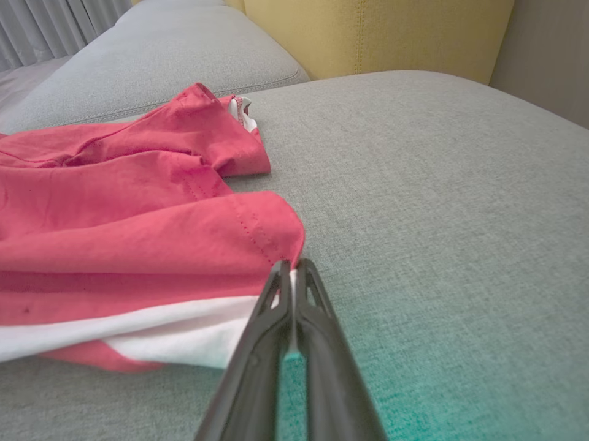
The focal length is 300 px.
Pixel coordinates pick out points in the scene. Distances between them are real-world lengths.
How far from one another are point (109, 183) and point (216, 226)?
0.245ft

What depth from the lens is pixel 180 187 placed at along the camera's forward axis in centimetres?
16.3

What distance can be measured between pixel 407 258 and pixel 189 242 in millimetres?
100

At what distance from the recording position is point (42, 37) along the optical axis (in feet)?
9.063

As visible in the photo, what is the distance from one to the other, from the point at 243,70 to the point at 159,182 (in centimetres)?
43.9

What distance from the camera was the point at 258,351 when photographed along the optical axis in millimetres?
67

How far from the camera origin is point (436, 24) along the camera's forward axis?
0.489 metres

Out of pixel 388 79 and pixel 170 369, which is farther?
pixel 388 79

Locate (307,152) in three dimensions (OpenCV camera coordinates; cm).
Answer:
(0.9, -4.8, 22.0)

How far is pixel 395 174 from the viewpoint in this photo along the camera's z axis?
7.68 inches

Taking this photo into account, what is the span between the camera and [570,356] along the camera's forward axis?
4.31 inches

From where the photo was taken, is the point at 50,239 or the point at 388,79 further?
the point at 388,79

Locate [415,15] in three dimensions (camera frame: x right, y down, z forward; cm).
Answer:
(18.1, -30.8, 47.3)

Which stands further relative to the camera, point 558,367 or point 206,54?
point 206,54

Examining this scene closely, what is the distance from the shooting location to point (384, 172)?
19.8 centimetres

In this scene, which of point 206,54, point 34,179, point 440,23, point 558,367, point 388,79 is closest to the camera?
point 558,367

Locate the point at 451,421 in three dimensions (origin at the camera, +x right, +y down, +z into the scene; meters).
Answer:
(0.054, 0.069, 0.097)

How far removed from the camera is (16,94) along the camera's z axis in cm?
203.5

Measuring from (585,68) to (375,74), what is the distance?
35.0 centimetres

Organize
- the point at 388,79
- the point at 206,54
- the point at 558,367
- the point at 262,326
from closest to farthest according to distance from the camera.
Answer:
the point at 262,326
the point at 558,367
the point at 388,79
the point at 206,54

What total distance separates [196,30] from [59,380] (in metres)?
0.861

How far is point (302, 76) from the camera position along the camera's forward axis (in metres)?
0.558

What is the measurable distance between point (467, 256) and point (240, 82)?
47.8 cm
